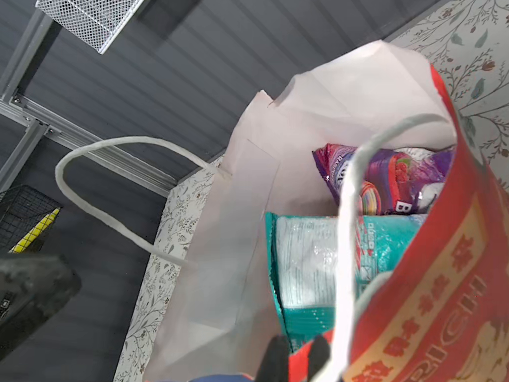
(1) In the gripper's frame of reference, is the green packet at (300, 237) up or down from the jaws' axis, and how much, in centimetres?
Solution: down: 5.0
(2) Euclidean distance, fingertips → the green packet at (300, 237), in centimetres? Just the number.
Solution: 12.5
